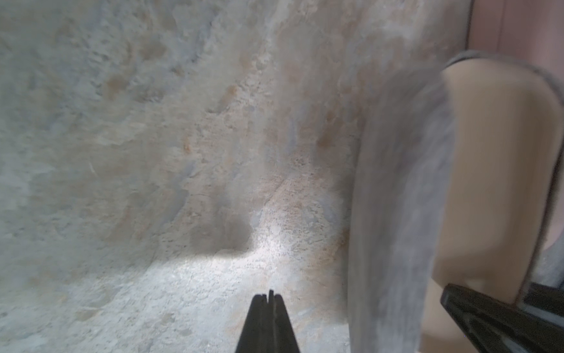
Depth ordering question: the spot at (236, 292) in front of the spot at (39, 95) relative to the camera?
no
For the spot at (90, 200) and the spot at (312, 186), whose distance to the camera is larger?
the spot at (312, 186)
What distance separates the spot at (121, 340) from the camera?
9.8 centimeters
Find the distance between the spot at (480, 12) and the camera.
11.4 centimeters
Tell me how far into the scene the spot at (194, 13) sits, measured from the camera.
7.5 centimeters
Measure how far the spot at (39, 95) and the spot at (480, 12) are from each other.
19.0 centimeters
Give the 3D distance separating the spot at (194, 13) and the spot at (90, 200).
7.6 centimeters
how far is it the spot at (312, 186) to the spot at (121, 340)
11.6 centimeters
